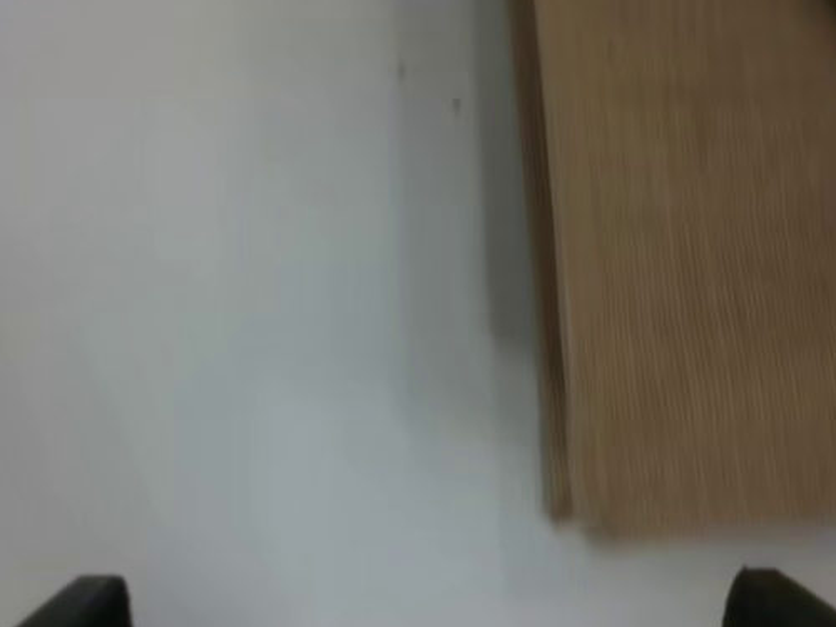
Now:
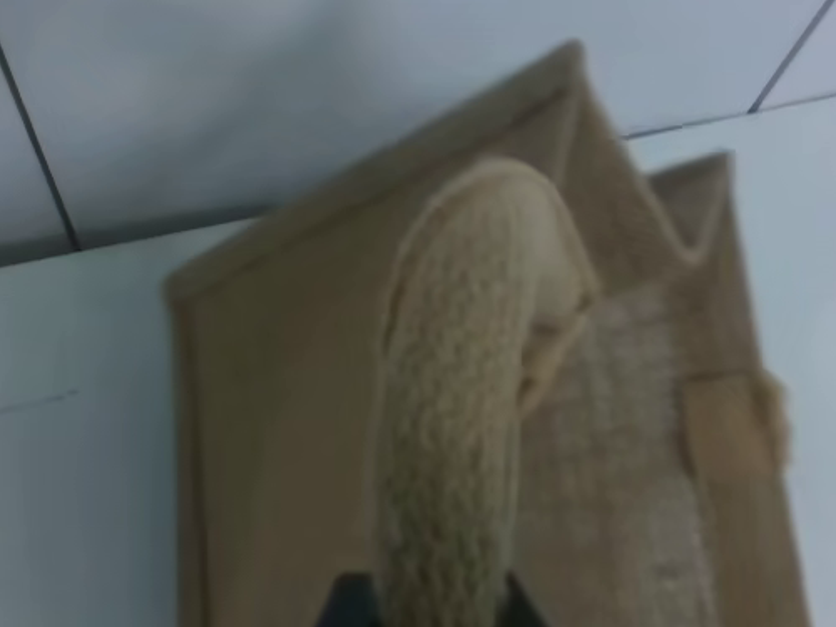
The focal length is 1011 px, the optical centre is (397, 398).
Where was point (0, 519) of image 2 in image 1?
out of view
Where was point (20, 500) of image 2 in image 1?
out of view
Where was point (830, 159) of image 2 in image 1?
out of view
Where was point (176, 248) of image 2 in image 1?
out of view
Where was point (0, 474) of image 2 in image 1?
out of view
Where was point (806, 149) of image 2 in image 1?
out of view
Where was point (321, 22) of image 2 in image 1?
out of view
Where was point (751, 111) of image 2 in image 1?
out of view
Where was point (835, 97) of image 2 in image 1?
out of view
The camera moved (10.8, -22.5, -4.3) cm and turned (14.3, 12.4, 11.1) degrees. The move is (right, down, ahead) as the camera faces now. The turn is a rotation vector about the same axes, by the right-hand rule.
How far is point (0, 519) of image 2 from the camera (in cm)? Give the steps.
In image 1: out of view, so can't triangulate
Depth ≈ 48.1 cm
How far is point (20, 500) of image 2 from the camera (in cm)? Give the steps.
In image 1: out of view, so can't triangulate
Depth ≈ 48.5 cm
